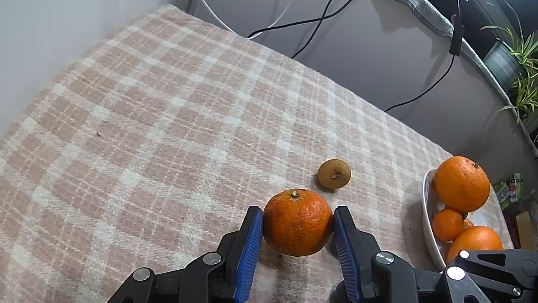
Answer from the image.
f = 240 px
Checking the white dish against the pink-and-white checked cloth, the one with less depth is the pink-and-white checked cloth.
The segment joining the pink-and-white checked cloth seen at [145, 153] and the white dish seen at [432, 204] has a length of 11 in.
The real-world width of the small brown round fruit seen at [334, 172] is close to 1 in.
